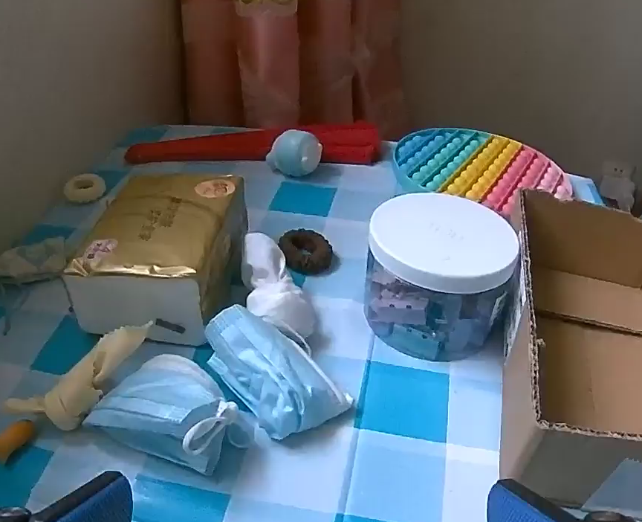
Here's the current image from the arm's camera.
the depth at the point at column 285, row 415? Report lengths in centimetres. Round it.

About 28 centimeters.

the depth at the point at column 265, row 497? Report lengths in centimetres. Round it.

About 26 centimeters.

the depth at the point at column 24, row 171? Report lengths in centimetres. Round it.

About 45 centimeters.

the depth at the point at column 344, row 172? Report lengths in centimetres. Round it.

About 55 centimeters.

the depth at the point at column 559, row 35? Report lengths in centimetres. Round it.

About 107 centimeters.

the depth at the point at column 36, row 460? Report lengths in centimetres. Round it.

About 27 centimeters.

